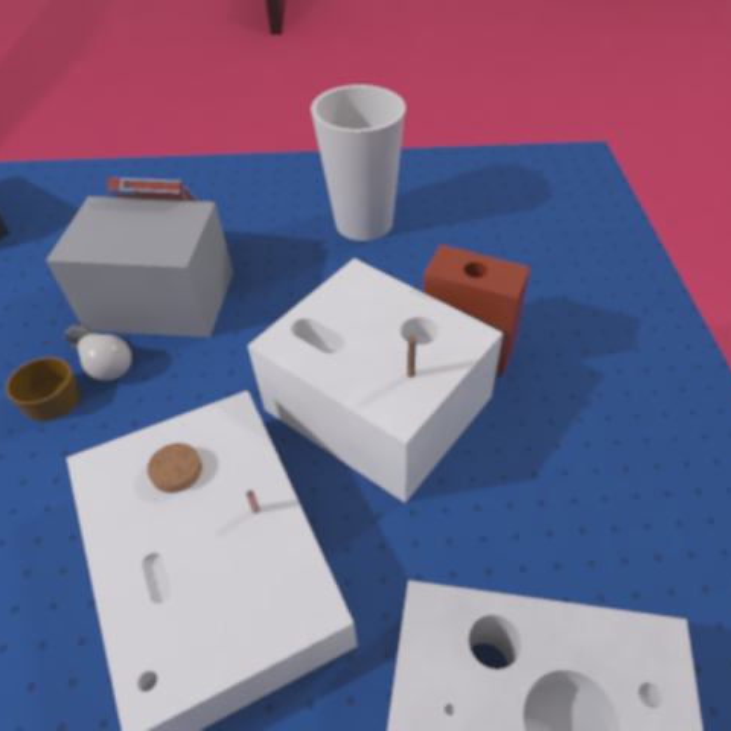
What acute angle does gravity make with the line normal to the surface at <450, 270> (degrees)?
1 degree.
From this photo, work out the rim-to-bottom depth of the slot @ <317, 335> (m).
0.016 meters.
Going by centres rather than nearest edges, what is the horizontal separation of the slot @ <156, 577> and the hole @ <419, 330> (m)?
0.198 meters.
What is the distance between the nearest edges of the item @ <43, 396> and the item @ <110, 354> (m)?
0.007 meters.
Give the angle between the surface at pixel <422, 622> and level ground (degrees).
0 degrees.
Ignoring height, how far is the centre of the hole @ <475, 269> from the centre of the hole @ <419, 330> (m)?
0.058 meters.
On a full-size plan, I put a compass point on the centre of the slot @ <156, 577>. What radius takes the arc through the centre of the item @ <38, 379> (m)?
0.183 meters.
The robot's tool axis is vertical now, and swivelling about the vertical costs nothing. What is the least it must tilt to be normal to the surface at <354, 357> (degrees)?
0 degrees.
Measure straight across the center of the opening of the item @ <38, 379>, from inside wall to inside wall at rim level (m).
0.037 meters.
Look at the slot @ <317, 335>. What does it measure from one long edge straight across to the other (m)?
0.017 meters.
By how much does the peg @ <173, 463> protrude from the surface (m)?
0.008 meters.
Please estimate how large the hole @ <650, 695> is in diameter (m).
0.011 meters.
